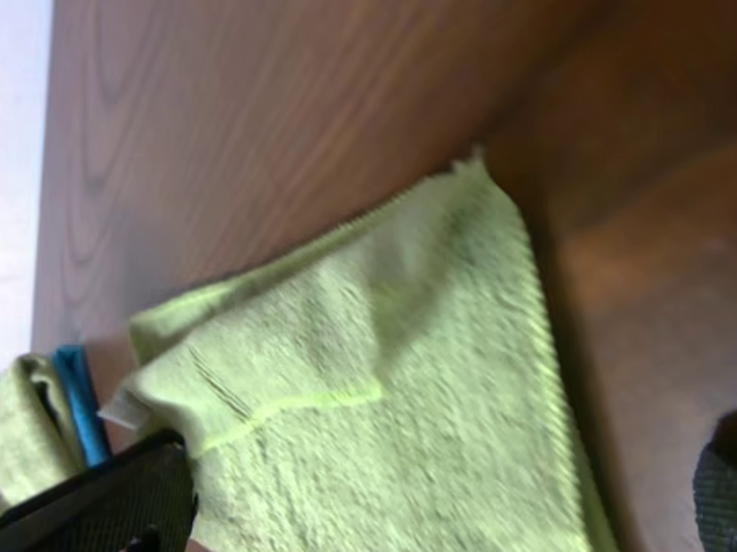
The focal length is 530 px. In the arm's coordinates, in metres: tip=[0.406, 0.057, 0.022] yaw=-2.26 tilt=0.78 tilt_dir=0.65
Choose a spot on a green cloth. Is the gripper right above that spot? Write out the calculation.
Green cloth: pixel (330, 432)
Where the gripper would land: (536, 424)
Offset right in the image ≈ -0.077 m
Offset up in the image ≈ -0.032 m
Image right, in the arm's axes = (cos(yaw), sin(yaw)) = (cos(-2.26), sin(-2.26)) = (-0.636, -0.772)
Image up, in the arm's axes = (-sin(yaw), cos(yaw)) = (0.772, -0.636)
Move = offset right × image right + offset up × image up = -0.077 × (-0.636, -0.772) + (-0.032) × (0.772, -0.636) = (0.024, 0.080) m
New position = tip + move = (0.406, 0.057) + (0.024, 0.080) = (0.430, 0.137) m
Length of the move = √(0.024² + 0.080²) = 0.084 m
Lined up (within 0.02 m)? 0.084 ≥ 0.02, so no
